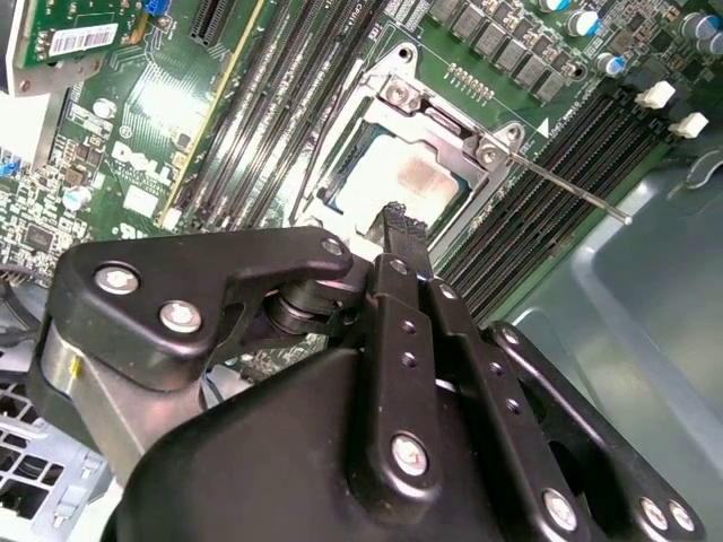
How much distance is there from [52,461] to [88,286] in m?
0.227

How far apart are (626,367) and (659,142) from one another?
0.095 metres

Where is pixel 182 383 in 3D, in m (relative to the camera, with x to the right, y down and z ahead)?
(-0.027, 0.018, 0.069)

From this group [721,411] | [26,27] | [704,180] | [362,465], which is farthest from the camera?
[704,180]

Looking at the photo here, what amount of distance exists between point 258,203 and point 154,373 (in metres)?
0.145

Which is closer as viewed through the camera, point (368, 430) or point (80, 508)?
point (368, 430)

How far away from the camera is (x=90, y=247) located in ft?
0.238

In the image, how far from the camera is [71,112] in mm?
183

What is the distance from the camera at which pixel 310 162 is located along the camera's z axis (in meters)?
0.192

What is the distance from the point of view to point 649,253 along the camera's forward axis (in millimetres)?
185

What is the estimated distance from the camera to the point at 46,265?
0.223 m

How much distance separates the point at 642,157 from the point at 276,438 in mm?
195

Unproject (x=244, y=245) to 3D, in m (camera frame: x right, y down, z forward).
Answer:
(-0.025, -0.005, 0.096)

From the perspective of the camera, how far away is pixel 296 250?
0.105m

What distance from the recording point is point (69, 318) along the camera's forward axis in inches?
2.59

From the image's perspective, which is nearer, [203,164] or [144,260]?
[144,260]

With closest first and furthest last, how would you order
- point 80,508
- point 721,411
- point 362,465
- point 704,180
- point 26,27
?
point 362,465 → point 26,27 → point 721,411 → point 704,180 → point 80,508

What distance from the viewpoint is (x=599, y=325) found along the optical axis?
18.6cm

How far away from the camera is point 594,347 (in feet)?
0.599

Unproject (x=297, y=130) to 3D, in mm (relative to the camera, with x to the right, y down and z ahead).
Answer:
(-26, -57, 185)

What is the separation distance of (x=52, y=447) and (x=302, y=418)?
0.239m

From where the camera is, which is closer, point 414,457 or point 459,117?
point 414,457

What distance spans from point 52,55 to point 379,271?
0.104 m
